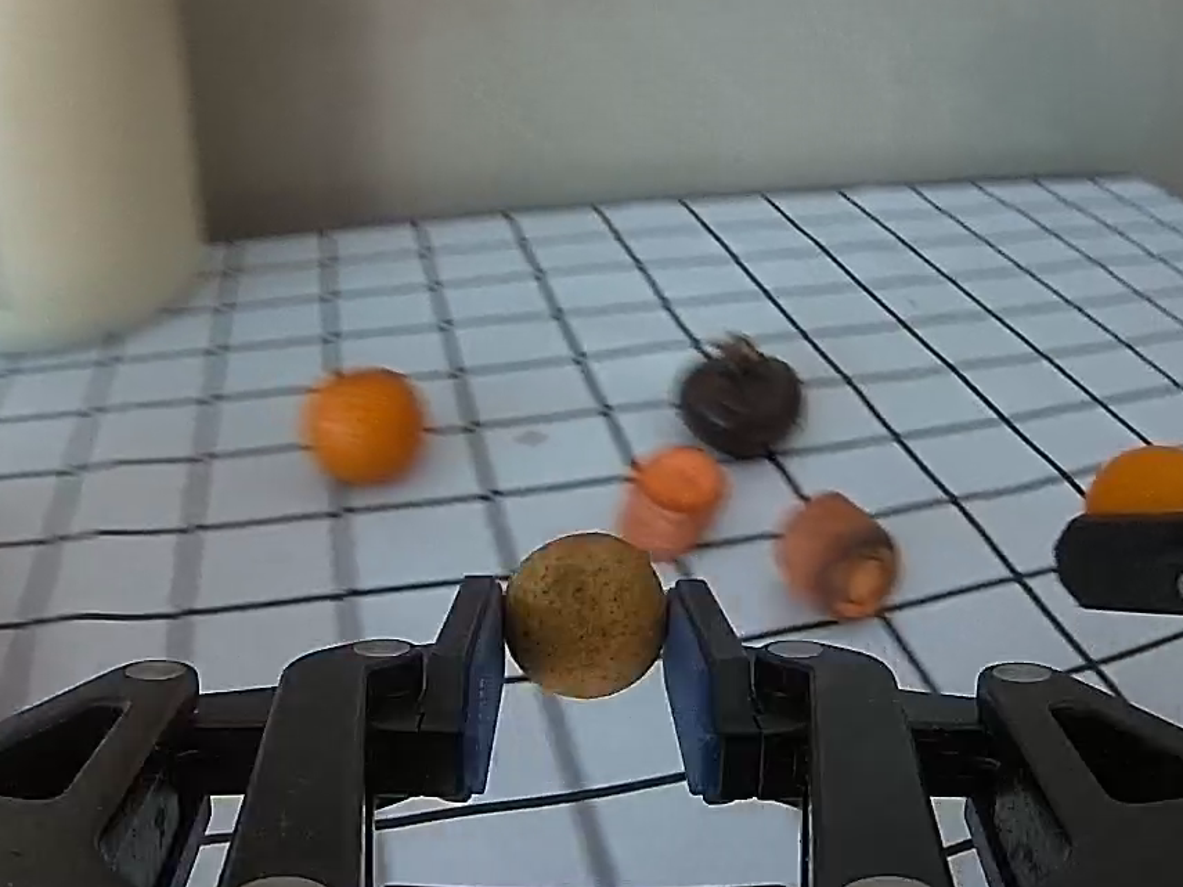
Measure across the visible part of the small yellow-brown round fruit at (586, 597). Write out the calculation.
Actual span ≈ 2.4 cm
Edges: (586, 532), (586, 699)
Span in pixels = 699 − 532 = 167 px
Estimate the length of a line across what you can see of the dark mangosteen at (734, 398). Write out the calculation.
Actual span ≈ 4.2 cm
Edges: (688, 367), (792, 437)
Span in pixels = √((792 − 688)² + (437 − 367)²) = 125 px
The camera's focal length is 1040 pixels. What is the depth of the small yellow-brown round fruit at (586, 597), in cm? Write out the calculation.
Distance from the camera = focal length × actual span / span in pixels = 1040 × 2.4 / 167 = 14.9 cm
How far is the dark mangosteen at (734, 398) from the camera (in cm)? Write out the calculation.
Distance from the camera = focal length × actual span / span in pixels = 1040 × 4.2 / 125 = 34.9 cm
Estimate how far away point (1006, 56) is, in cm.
60.2
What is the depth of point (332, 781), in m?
0.076
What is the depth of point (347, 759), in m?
0.079
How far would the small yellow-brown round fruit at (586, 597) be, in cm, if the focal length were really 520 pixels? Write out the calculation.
Distance from the camera = focal length × actual span / span in pixels = 520 × 2.4 / 167 = 7.5 cm
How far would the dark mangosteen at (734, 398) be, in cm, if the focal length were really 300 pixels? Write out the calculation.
Distance from the camera = focal length × actual span / span in pixels = 300 × 4.2 / 125 = 10.1 cm
